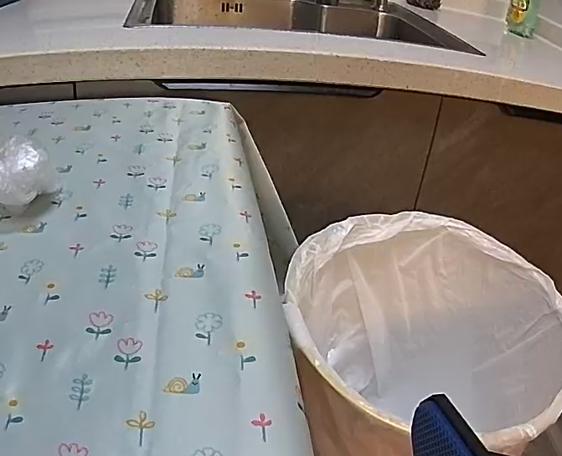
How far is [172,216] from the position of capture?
0.407 meters

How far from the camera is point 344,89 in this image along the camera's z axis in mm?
673

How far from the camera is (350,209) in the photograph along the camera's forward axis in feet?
2.637

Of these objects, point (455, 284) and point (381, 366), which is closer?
point (455, 284)

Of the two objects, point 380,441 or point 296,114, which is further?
point 296,114

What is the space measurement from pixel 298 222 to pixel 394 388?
1.073ft

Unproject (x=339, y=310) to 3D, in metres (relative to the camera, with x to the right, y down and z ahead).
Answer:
(0.057, 0.079, 0.496)

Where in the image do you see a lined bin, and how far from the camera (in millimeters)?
(432,335), 531 millimeters

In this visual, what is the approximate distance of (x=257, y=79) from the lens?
25.31 inches

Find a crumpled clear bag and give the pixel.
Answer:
(15, 167)

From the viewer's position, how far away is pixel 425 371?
0.539m

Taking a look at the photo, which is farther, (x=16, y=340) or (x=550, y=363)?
(x=550, y=363)

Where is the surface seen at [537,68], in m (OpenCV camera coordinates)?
(0.453, -0.279, 0.799)

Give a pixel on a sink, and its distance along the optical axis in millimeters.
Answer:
[285,13], 1062 millimeters

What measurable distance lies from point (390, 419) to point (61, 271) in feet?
0.789

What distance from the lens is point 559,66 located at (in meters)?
0.872

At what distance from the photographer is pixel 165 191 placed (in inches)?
17.26

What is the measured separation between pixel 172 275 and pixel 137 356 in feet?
0.251

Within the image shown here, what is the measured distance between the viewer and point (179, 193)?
17.23 inches

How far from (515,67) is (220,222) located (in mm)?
624
